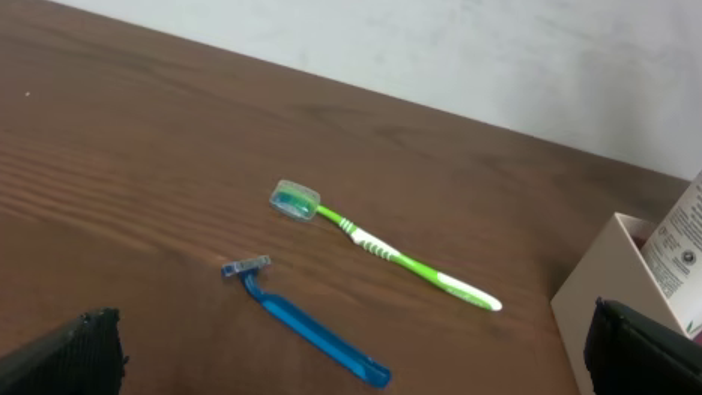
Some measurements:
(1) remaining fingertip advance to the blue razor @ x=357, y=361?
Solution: approx. 5.0 inches
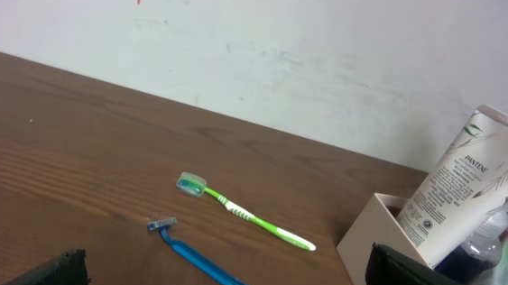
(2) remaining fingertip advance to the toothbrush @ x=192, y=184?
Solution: approx. 9.8 inches
